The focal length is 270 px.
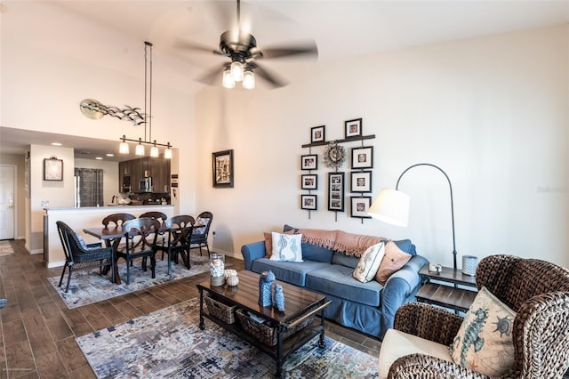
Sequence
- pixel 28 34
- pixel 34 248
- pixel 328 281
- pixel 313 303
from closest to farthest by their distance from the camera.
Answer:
pixel 313 303 < pixel 328 281 < pixel 28 34 < pixel 34 248

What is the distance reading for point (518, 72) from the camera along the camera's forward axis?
2641mm

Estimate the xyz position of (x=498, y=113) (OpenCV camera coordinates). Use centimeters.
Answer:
(218, -77, 273)

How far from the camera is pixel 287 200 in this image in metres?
4.39

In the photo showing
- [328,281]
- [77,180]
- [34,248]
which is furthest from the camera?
[77,180]

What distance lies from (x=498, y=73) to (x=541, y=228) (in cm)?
158

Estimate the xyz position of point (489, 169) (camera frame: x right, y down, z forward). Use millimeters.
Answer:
(2119, -207, 2773)

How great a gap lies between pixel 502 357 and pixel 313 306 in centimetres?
131

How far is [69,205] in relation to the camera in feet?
19.0

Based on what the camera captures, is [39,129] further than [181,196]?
No

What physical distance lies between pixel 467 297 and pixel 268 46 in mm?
2654

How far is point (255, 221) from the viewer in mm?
4875

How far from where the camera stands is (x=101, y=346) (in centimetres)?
231

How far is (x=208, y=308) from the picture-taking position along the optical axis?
8.46 ft

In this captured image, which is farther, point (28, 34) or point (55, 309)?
point (28, 34)

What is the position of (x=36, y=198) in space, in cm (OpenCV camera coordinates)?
(-500, 19, 539)

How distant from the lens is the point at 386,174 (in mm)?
3398

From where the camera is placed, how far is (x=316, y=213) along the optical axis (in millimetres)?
4047

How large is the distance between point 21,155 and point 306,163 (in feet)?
25.6

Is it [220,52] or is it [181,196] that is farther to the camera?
[181,196]

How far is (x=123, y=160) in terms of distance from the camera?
829cm

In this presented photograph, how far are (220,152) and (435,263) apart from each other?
420 cm

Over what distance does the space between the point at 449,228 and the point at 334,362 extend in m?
1.93
